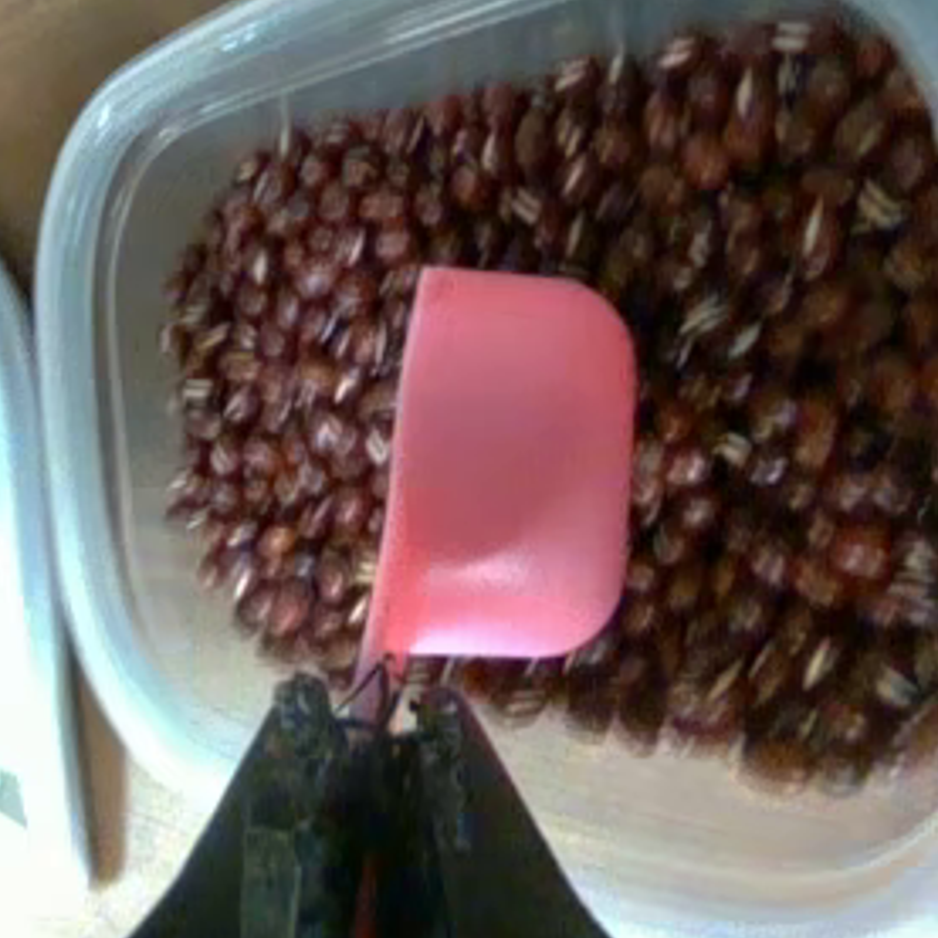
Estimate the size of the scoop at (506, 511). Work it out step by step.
Actual span ≈ 3.9 cm
Opposite edges: (487, 655), (539, 279)
Apparent span = √((539 − 487)² + (655 − 279)²) = 380 px
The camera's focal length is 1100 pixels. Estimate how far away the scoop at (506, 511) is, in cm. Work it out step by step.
Distance = focal length × actual span / apparent span = 1100 × 3.9 / 380 = 11.3 cm
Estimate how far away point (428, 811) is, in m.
0.069
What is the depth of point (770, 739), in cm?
13.2
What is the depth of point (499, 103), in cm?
15.5
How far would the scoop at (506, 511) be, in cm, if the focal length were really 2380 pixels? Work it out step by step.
Distance = focal length × actual span / apparent span = 2380 × 3.9 / 380 = 24.4 cm
